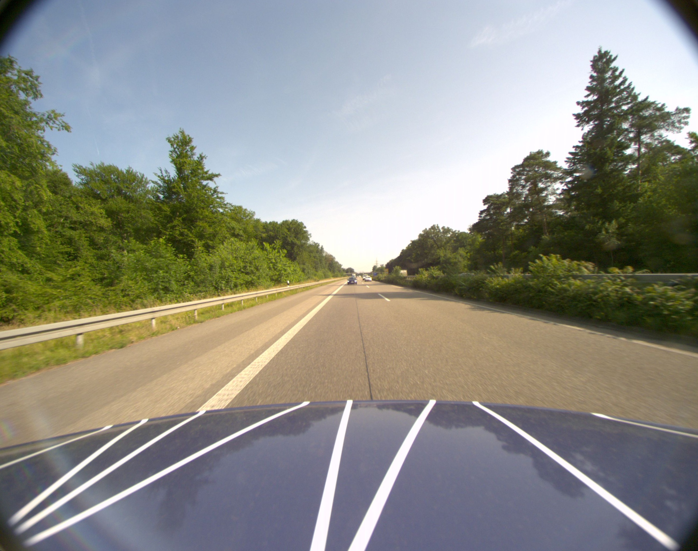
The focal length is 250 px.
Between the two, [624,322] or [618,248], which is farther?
[618,248]

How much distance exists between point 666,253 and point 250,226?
215 ft

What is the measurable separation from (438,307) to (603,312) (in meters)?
5.95

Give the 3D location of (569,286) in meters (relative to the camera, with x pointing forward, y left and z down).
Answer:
(8.55, -7.65, 0.27)

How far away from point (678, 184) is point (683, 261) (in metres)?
8.32

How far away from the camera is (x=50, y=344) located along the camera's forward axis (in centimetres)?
482

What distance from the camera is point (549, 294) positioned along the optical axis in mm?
9068

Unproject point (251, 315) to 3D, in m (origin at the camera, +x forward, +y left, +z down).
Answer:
(11.33, 4.56, 1.70)

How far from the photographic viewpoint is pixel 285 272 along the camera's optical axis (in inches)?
1202

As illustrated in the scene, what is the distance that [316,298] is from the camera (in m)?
19.1

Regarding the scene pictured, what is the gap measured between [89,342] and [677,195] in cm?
4134

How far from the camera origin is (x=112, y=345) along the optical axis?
5.81 metres

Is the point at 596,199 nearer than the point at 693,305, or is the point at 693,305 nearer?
the point at 693,305

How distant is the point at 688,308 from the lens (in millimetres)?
5444

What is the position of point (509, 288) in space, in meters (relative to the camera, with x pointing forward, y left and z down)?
(10.93, -7.08, 0.46)

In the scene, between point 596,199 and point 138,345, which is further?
point 596,199

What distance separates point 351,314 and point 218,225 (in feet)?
77.6

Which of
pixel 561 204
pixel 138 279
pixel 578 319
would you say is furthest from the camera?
pixel 561 204

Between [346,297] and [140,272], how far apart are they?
1210 cm

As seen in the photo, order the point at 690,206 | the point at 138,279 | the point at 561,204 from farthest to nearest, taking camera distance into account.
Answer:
the point at 561,204 > the point at 690,206 > the point at 138,279

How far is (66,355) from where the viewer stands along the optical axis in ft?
18.0

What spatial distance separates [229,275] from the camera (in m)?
17.9

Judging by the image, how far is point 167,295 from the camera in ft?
46.8
